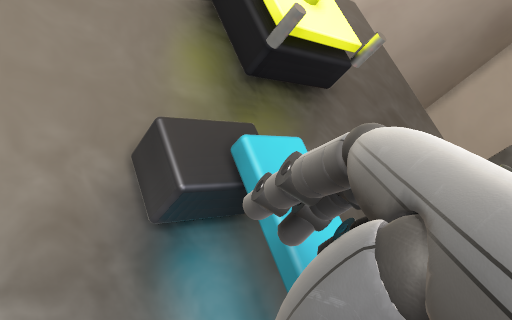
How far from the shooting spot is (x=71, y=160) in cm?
31.1

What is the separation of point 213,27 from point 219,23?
0.017 m

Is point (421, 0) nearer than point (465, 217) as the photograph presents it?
No

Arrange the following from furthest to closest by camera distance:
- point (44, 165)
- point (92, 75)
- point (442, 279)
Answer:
point (92, 75), point (44, 165), point (442, 279)

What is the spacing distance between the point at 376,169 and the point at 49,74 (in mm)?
314

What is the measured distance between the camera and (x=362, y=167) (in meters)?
0.113

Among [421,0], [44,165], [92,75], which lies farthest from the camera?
[421,0]

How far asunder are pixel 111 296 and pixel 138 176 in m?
0.093

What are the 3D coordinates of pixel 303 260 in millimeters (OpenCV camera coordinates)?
(30, 64, 270)

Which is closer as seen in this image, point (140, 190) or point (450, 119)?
point (140, 190)

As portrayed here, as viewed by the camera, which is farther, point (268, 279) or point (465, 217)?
point (268, 279)

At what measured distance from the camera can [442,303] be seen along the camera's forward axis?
0.070 meters

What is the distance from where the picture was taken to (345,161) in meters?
0.139

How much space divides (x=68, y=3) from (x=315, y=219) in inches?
13.06

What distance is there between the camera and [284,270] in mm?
274

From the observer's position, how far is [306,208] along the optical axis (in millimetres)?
206

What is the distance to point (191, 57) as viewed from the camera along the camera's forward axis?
463 millimetres

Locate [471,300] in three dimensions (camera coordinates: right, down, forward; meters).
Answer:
(0.032, 0.021, 0.064)

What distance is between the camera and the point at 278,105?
1.667ft

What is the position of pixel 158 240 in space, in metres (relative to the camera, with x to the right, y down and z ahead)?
(-0.072, 0.060, 0.315)

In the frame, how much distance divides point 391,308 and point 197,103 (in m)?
0.366

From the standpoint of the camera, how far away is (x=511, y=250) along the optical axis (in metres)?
0.064

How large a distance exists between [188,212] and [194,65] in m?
0.197
